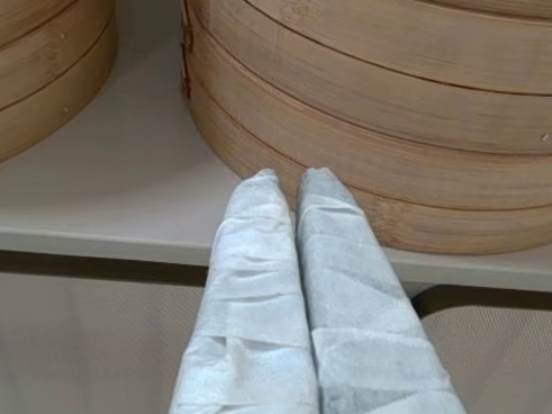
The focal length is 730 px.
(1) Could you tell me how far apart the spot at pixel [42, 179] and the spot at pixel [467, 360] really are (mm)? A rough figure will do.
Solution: Approx. 198 mm
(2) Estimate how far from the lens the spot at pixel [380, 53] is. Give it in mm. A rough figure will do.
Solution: Approx. 233 mm
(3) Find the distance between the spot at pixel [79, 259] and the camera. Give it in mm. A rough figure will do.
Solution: Approx. 294 mm
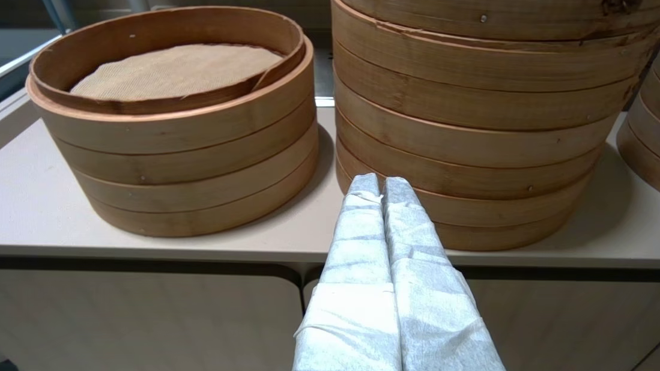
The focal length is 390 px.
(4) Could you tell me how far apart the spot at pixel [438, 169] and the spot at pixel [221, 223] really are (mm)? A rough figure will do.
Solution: Approx. 224 mm
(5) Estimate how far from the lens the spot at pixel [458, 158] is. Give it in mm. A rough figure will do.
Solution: Approx. 309 mm
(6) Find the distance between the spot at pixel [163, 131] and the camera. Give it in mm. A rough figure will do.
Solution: Approx. 330 mm
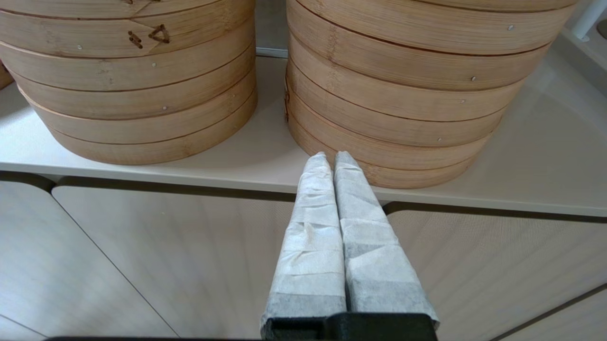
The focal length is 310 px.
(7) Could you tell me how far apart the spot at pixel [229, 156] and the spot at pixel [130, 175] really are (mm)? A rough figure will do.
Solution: Approx. 97 mm
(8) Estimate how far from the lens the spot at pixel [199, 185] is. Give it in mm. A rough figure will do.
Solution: Approx. 299 mm
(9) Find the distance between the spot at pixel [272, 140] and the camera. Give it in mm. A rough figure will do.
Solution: Approx. 338 mm
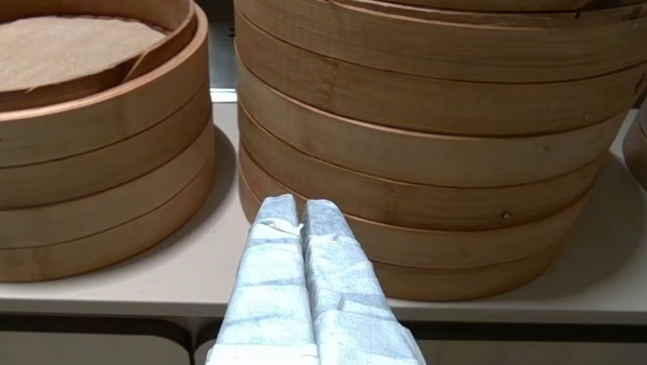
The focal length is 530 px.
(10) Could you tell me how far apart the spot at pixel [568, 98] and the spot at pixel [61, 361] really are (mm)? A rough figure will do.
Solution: Approx. 396 mm
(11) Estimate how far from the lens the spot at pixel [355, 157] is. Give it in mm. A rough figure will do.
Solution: Approx. 323 mm
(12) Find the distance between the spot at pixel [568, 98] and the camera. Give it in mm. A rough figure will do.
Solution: Approx. 297 mm
